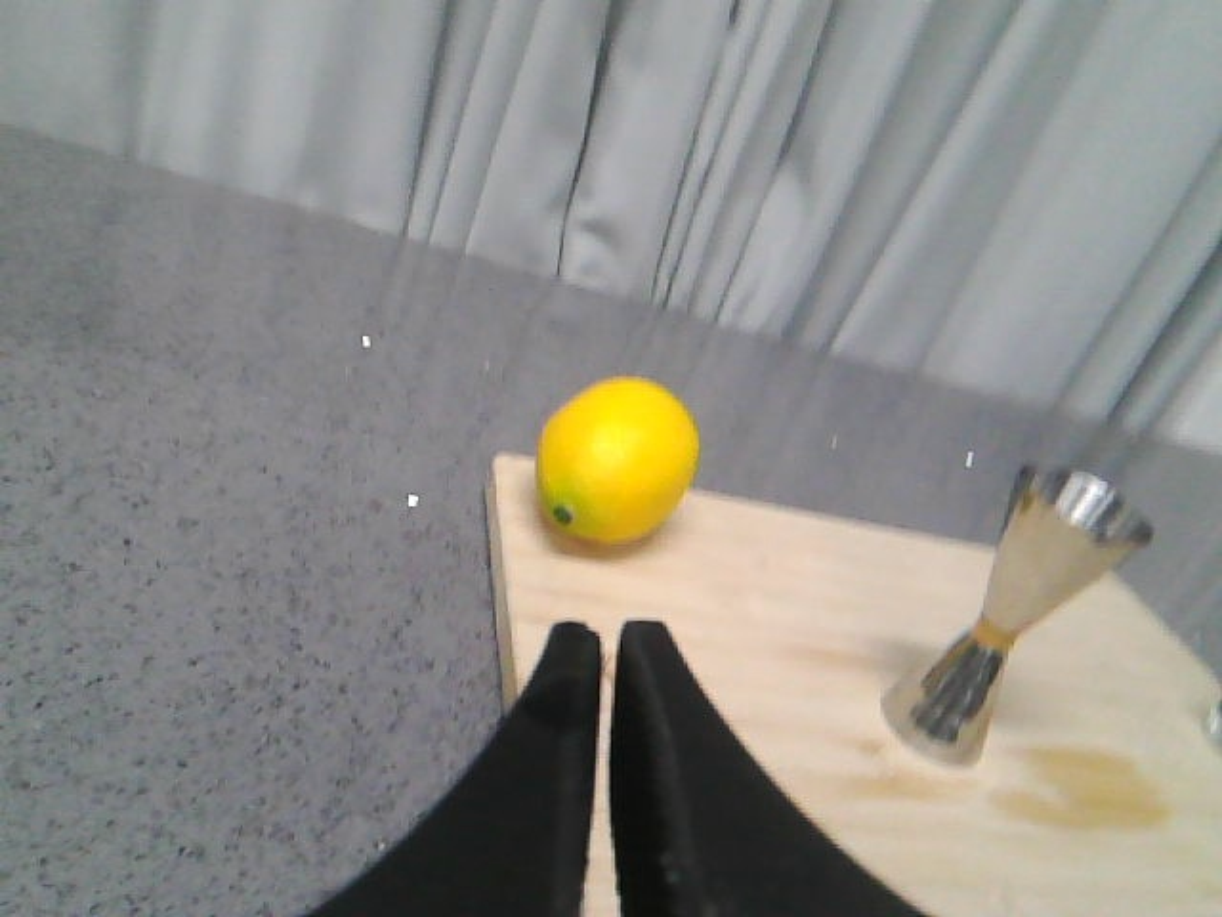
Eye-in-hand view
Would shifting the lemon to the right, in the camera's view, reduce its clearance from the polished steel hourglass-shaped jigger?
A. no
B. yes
B. yes
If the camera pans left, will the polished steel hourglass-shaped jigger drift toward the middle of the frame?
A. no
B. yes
A. no
